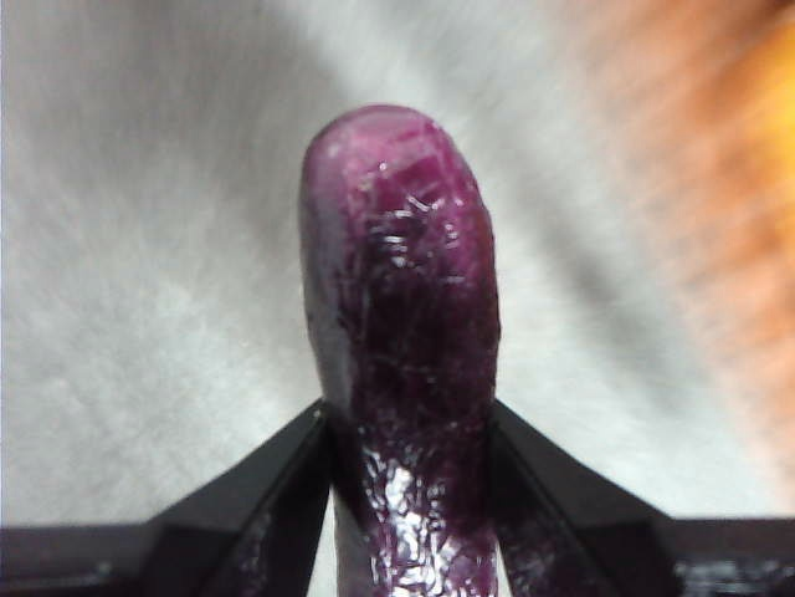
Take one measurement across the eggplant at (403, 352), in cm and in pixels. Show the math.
Real span ~ 3.5 cm
Edges: (316, 360), (497, 345)
Span in pixels = sqrt((497 - 316)**2 + (360 - 345)**2) = 182 px
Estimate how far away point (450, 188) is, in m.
0.10
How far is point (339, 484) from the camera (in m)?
0.12
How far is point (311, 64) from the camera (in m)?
0.27
